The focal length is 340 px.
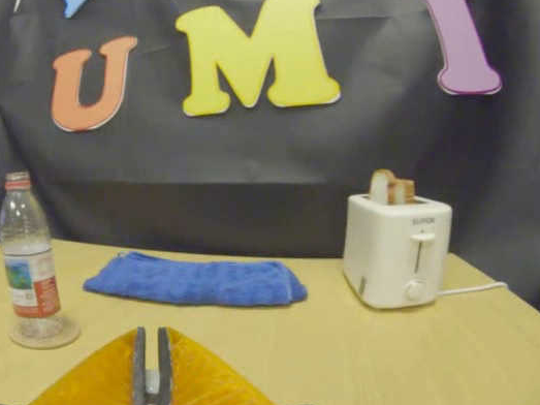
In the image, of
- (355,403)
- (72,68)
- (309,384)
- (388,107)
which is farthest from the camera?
(72,68)

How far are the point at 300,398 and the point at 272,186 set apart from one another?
1.868 ft

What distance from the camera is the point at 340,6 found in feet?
2.190

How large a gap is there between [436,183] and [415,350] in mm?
451

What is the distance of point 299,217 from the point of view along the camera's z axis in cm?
77.7

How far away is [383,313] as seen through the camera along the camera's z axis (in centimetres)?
45.5

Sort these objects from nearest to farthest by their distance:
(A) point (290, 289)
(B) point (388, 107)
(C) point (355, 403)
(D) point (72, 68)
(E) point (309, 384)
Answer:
(C) point (355, 403) → (E) point (309, 384) → (A) point (290, 289) → (B) point (388, 107) → (D) point (72, 68)

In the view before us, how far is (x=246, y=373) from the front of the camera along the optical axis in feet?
1.000

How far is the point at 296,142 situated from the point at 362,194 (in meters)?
0.193

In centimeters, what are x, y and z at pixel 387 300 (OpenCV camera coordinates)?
(18.6, 15.5, 46.9)

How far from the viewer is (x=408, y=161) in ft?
2.247

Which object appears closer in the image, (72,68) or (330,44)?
(330,44)

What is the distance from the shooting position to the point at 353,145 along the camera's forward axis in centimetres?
71.2

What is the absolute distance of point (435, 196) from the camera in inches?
27.03

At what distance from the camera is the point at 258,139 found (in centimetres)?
77.7

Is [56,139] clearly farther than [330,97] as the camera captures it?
Yes

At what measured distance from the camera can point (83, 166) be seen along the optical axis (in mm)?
947

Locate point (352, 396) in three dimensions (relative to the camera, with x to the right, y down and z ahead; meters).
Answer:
(0.096, 0.196, 0.264)

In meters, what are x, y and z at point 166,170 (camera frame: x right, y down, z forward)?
(-0.267, -0.097, 0.860)

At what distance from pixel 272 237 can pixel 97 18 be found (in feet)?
3.246

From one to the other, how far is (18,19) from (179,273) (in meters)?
1.498

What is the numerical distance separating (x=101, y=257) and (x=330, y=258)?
53.2cm

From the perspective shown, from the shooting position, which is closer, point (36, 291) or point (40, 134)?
point (36, 291)
